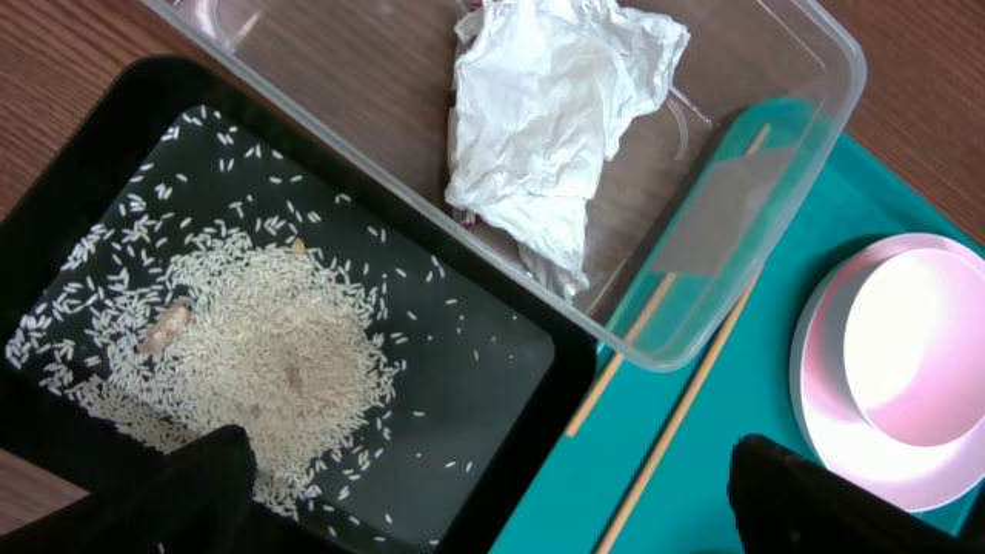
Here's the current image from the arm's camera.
The vertical direction in the image that takes the gripper away from the tissue @ (570, 60) is down.
Relative to the gripper, the black tray @ (70, 443) is on the left.
Measured along the camera's axes, the move that sends the tissue @ (570, 60) to where the black tray @ (70, 443) is comes to 24.3 centimeters left, 19.2 centimeters down and 2.0 centimeters back.
